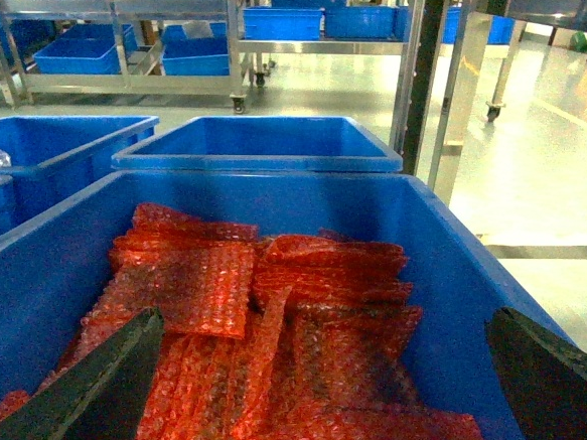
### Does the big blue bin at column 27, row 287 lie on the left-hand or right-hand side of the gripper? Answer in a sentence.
Horizontally, the big blue bin at column 27, row 287 is offset from the gripper to the left.

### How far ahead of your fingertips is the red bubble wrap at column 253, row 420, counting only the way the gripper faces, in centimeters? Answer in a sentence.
The fingertips would draw level with the red bubble wrap at column 253, row 420 after a forward move of 7.0 centimeters.

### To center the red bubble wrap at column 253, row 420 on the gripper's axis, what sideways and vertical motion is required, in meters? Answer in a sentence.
The sideways and vertical offset from the gripper's axis to the red bubble wrap at column 253, row 420 is 0.030 meters to the left and 0.147 meters down.

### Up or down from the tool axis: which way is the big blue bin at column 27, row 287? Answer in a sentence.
In the tool frame, pointing straight at the big blue bin at column 27, row 287 requires the gripper to move down.

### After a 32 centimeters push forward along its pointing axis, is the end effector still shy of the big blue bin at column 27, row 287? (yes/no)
No

